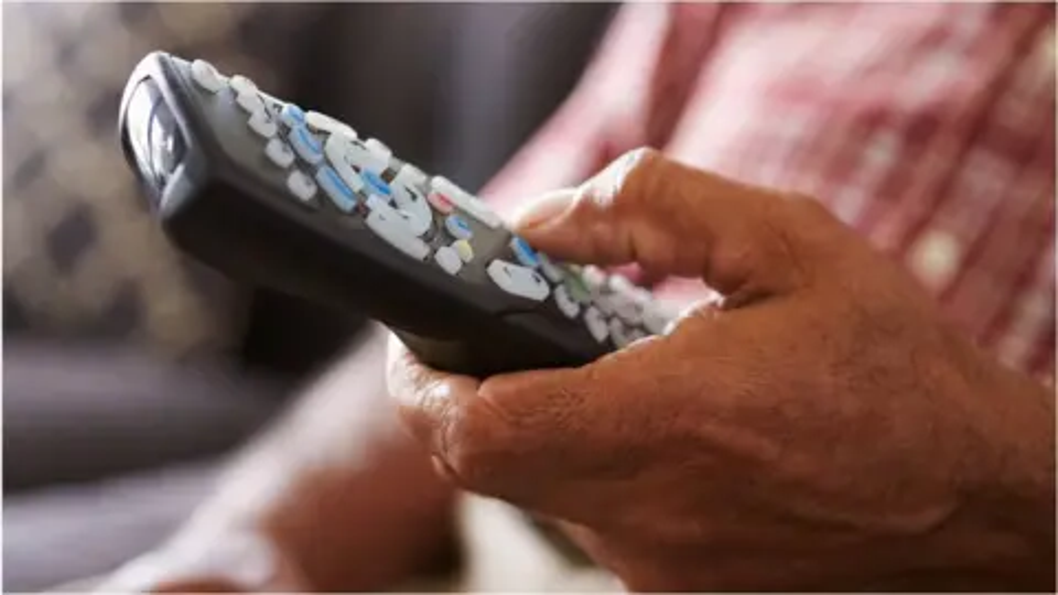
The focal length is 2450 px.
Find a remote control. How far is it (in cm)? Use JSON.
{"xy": [358, 228], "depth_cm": 55.0}
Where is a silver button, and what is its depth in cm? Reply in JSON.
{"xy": [466, 201], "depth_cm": 61.3}
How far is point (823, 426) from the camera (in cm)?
64.6
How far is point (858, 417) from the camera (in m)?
0.649
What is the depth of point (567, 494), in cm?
62.3
